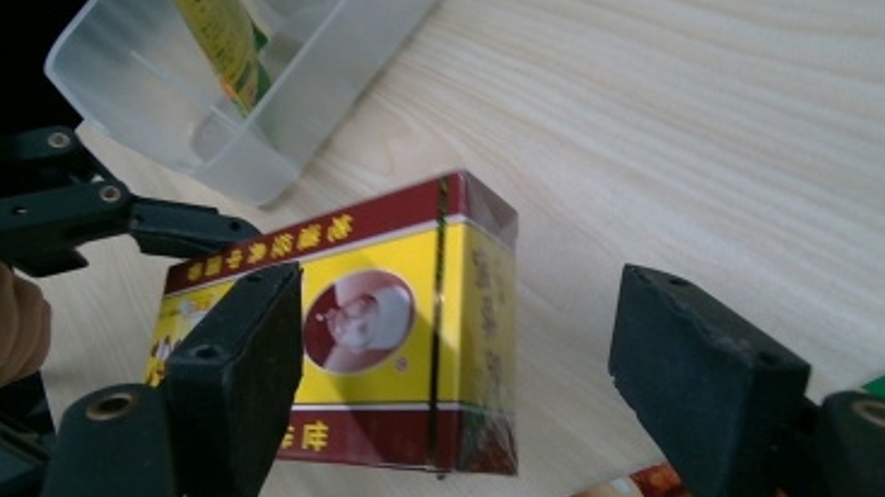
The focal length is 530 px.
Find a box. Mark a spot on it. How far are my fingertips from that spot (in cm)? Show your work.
Where the fingertips would meet: pixel (448, 289), depth ≈ 11.2 cm
Box: pixel (406, 394), depth ≈ 10.6 cm
Forward = object depth - fingertip depth = 10.6 - 11.2 = -0.6 cm
Right of the fingertips ≈ -0.9 cm
Down from the fingertips ≈ 2.1 cm
Distance = √(forward² + right² + down²) = √((-0.6)² + (-0.9)² + 2.1²) = 2.4 cm
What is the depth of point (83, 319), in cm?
33.8
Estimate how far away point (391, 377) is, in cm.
11.0
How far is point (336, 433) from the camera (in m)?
0.11
